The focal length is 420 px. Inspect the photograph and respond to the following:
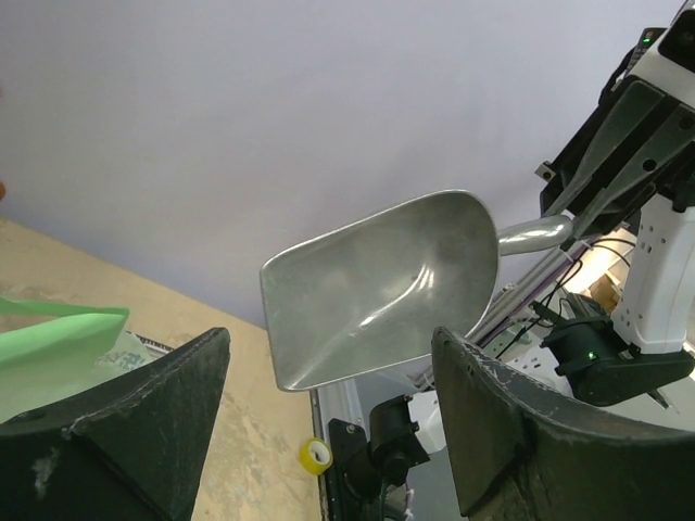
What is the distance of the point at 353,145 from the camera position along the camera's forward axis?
0.644m

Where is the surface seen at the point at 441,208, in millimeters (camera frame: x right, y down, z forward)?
(45, -28, 215)

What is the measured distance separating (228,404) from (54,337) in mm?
459

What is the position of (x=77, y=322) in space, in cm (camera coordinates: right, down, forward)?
(-11.1, 2.4, 16.9)

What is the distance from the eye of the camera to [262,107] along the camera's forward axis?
1.952 ft

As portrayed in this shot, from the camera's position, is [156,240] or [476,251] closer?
[476,251]

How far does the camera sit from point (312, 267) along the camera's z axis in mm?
177

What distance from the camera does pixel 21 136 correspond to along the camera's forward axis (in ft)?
1.832

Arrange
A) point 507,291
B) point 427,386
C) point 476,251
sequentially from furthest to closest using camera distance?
1. point 427,386
2. point 507,291
3. point 476,251

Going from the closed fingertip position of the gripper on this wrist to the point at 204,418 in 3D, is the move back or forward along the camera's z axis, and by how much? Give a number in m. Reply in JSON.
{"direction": "back", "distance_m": 0.028}

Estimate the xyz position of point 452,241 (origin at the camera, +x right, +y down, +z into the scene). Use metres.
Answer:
(0.053, -0.012, 0.224)

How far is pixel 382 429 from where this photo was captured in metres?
0.549

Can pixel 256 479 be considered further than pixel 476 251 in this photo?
Yes

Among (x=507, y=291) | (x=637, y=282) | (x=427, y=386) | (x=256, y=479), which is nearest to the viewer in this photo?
(x=637, y=282)

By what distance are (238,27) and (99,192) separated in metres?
0.308

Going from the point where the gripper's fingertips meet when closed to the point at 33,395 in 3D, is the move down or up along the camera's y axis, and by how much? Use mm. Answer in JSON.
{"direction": "down", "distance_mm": 33}

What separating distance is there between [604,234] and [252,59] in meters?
0.480

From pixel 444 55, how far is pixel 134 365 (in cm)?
55.1

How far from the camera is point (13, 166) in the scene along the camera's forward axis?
57.5 centimetres

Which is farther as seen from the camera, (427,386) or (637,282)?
(427,386)

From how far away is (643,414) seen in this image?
2.080 ft

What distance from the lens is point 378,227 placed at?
0.199 metres

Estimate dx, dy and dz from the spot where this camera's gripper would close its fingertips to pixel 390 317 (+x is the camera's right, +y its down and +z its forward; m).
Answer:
(0.027, 0.002, 0.062)

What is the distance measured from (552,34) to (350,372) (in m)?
0.634

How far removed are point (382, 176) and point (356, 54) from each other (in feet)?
0.602

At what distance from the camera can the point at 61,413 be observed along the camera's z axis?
74 millimetres

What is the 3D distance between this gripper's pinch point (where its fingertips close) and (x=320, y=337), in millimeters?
33
